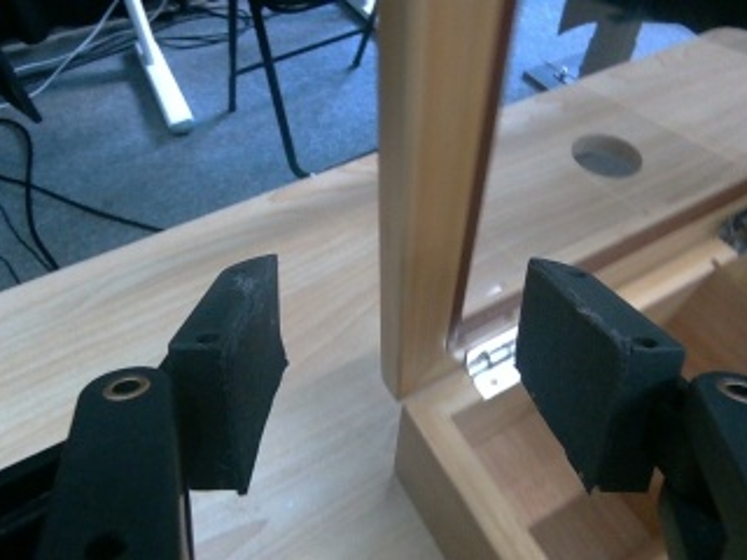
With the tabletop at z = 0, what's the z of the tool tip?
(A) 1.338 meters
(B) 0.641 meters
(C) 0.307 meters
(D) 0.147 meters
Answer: D
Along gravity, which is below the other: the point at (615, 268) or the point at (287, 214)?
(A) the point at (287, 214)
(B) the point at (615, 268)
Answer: A
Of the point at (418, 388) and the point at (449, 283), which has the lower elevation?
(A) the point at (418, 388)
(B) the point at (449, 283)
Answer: A
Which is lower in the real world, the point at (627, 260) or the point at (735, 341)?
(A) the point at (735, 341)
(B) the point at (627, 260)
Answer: A
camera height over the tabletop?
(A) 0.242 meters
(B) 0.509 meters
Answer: A
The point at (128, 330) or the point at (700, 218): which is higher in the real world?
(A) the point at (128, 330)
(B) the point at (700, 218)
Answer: B
